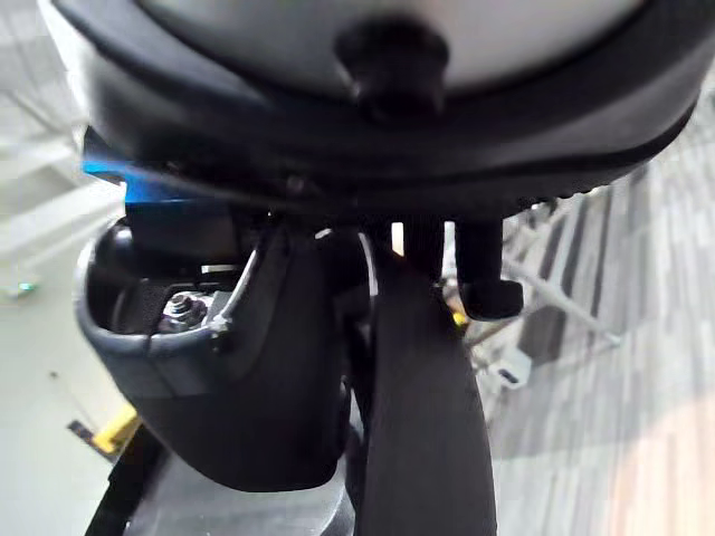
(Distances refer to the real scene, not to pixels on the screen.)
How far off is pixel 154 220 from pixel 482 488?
3.29 inches

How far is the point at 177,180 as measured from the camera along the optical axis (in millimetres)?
60

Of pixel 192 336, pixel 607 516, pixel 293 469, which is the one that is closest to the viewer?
pixel 192 336

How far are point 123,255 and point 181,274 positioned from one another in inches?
0.48

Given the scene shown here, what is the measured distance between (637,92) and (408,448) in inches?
2.71

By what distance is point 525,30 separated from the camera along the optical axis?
47 millimetres

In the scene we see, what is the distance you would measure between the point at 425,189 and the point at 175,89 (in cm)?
4.2

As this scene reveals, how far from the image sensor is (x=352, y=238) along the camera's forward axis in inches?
3.17

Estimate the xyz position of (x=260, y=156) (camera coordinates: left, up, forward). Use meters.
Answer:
(0.017, 0.019, 0.056)

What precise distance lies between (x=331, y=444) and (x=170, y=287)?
4.9cm

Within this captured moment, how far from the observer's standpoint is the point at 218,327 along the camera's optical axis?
5.4 centimetres

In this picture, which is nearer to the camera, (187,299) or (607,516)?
(187,299)

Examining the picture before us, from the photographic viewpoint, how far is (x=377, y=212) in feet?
0.217

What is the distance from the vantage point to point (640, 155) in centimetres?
6.4

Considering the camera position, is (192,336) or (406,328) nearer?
(192,336)

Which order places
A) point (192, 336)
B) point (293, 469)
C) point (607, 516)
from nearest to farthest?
point (192, 336)
point (293, 469)
point (607, 516)

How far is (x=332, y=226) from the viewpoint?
7.6 cm

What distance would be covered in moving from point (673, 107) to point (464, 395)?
0.218 feet

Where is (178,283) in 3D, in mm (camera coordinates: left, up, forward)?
(37, -2, 67)

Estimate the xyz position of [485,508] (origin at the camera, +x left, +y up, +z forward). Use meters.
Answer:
(-0.024, -0.047, 0.067)

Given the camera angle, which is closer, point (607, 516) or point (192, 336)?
point (192, 336)

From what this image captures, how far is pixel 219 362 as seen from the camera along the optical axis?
0.181 ft

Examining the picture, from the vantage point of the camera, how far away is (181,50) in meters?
0.048
